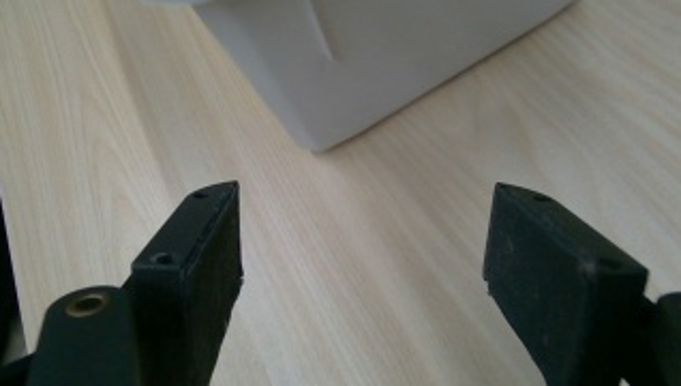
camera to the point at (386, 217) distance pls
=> It's about 8.2 inches away.
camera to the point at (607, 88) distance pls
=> It's about 8.2 inches away.
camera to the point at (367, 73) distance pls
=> It's about 7.3 inches away.
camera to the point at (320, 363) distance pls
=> It's about 7.5 inches away.
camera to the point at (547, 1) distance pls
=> It's about 8.2 inches away.
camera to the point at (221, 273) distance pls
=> It's about 3.3 inches away.
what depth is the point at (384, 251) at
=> Close to 7.9 inches.
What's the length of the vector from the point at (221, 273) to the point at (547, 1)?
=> It's about 7.7 inches.
